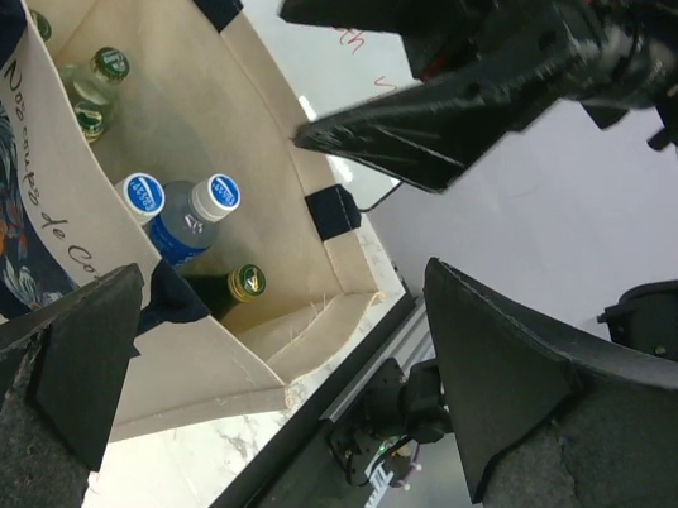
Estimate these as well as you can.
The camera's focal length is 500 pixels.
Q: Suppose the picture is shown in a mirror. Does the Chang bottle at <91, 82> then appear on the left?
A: No.
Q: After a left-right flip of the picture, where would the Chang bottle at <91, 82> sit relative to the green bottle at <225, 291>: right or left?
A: Right.
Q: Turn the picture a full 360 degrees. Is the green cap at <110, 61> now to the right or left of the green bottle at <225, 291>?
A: Left.
